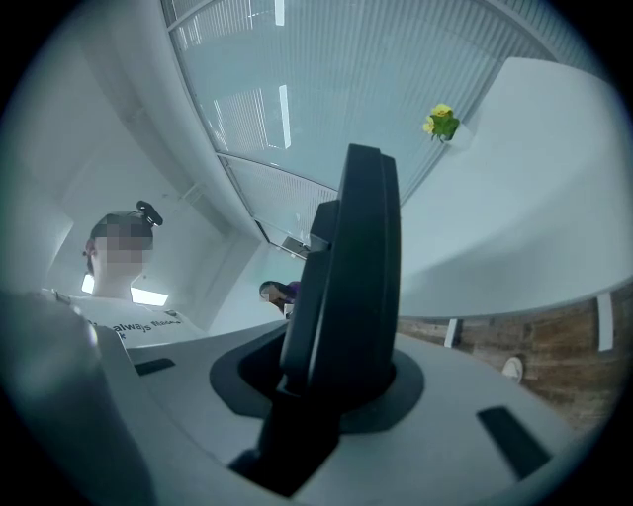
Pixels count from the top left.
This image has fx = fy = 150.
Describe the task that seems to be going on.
Operating a gripper near a table

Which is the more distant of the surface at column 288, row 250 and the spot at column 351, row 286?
the surface at column 288, row 250

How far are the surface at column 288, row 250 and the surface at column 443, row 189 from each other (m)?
2.568m

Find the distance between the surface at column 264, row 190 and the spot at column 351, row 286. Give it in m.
1.413m

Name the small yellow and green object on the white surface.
A vase of flowers

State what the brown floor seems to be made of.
Wood or wood-look planks

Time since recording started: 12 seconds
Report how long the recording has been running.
The recording has been running for 12 seconds.

